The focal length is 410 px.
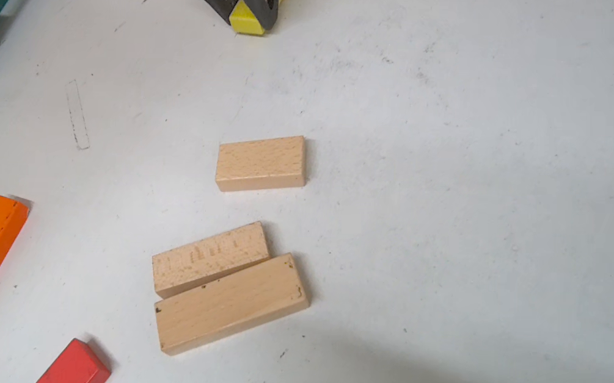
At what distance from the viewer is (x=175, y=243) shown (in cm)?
27.6

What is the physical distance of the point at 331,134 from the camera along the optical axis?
0.31 meters

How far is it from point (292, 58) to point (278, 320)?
20.5 cm

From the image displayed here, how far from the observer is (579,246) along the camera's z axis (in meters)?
0.25

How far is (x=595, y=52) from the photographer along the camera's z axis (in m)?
0.32

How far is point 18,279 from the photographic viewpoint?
274mm

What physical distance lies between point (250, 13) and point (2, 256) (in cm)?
27.6

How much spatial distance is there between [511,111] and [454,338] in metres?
0.14

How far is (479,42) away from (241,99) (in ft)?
0.56

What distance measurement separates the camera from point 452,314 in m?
0.24

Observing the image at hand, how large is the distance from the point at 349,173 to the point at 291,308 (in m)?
0.10

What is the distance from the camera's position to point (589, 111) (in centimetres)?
29.2

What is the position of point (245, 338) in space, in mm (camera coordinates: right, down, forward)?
(-37, 82, 237)

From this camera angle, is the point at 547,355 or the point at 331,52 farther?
the point at 331,52

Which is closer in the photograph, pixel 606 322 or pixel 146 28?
pixel 606 322

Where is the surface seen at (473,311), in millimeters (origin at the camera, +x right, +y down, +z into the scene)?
(84, 60, 236)

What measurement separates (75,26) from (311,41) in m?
0.27

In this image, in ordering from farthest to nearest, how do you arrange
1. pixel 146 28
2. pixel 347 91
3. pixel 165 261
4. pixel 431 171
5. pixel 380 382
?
pixel 146 28 → pixel 347 91 → pixel 431 171 → pixel 165 261 → pixel 380 382

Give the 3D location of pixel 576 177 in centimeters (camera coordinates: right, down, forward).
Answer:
(14.3, -0.4, 27.1)

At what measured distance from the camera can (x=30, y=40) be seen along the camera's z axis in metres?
0.43

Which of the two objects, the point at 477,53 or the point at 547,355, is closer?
the point at 547,355

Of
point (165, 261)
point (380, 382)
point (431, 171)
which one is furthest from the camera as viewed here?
point (431, 171)

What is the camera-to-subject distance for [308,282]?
0.25m
